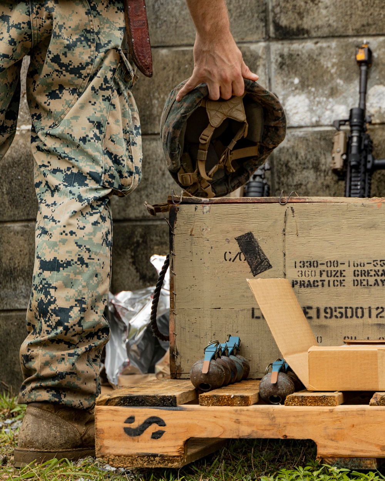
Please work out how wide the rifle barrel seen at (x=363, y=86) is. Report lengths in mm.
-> 19 millimetres.
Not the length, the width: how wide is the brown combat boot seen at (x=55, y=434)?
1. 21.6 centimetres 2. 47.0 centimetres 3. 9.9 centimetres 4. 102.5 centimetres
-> 3.
